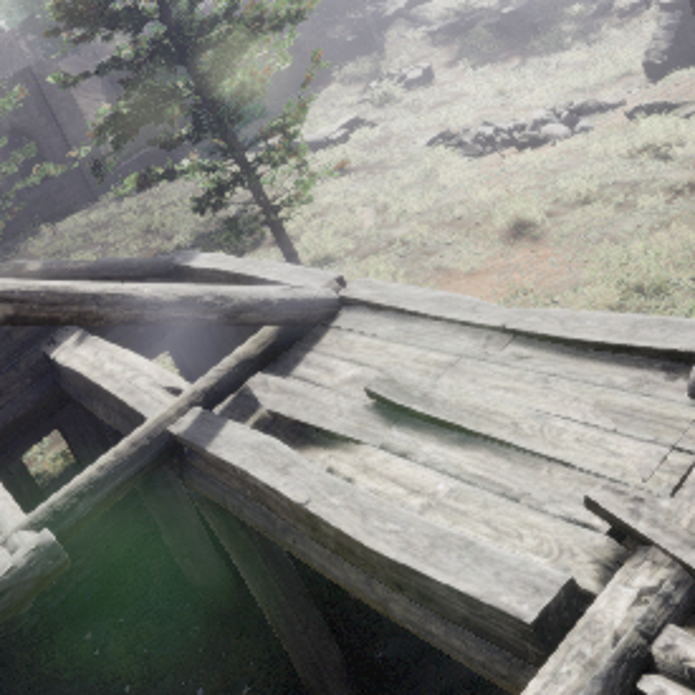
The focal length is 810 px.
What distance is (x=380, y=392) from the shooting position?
7.31 meters

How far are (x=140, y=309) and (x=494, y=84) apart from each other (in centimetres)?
3054

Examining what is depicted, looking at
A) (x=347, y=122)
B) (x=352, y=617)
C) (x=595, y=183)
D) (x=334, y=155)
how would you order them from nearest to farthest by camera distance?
(x=352, y=617) → (x=595, y=183) → (x=334, y=155) → (x=347, y=122)

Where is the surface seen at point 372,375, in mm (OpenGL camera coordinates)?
(186, -199, -7888)

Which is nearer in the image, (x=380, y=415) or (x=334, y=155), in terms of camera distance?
(x=380, y=415)

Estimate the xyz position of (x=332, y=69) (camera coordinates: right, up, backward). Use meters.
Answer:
(-0.82, 15.35, -43.00)

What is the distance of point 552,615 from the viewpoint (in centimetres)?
507

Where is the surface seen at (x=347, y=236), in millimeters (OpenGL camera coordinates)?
(-72, 3130, -22262)

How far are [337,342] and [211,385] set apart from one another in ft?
4.63

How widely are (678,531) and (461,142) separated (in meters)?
22.8

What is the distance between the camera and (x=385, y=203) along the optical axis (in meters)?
23.6

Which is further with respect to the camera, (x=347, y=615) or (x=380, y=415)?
(x=347, y=615)

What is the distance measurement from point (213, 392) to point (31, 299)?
2.34 m

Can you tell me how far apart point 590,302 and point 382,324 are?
7.92 metres

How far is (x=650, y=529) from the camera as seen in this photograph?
16.8 ft

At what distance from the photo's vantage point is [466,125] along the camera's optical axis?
95.9 ft

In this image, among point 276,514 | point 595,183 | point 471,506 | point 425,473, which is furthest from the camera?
point 595,183

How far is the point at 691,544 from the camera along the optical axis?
5049mm

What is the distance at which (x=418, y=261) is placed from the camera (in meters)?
19.8

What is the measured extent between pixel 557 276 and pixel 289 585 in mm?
9855

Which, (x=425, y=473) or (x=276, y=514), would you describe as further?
(x=276, y=514)

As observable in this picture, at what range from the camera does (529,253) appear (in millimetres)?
18810

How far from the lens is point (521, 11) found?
38.7 metres
